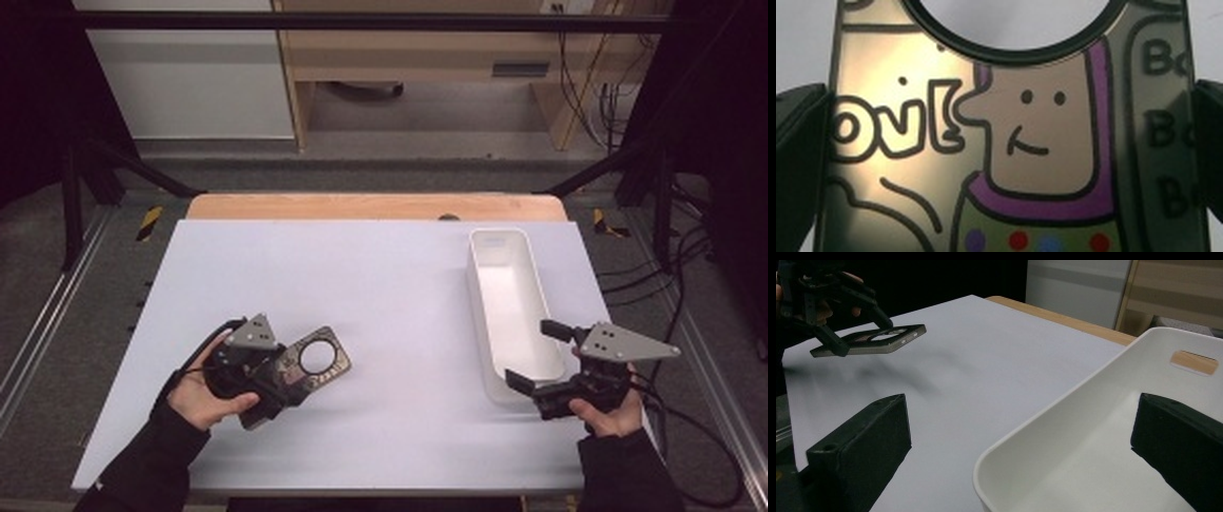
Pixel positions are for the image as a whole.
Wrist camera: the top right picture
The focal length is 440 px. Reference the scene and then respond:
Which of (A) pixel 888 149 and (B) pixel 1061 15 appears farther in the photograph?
(B) pixel 1061 15

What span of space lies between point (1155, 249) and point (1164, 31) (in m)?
0.04

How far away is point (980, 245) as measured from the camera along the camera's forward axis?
3.21 inches

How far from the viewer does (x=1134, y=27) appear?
90 millimetres

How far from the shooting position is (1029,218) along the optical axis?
0.272ft

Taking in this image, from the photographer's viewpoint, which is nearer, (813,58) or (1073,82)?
(1073,82)

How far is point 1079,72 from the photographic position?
8.8cm

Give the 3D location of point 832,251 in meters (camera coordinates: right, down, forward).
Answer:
(-0.030, 0.023, 0.080)

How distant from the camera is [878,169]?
0.08 metres

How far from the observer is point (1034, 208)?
8.3cm

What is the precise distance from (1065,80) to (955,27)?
109 millimetres

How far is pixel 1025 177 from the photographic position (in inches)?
3.31

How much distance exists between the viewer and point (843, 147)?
0.08 meters

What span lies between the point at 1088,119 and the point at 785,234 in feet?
0.19

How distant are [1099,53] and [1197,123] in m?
0.02

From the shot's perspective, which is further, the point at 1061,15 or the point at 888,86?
the point at 1061,15

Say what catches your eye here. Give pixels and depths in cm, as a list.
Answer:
- phone case (1010, 141): 8.5 cm

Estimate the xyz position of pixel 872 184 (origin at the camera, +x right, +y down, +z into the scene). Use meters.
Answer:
(-0.024, 0.011, 0.082)
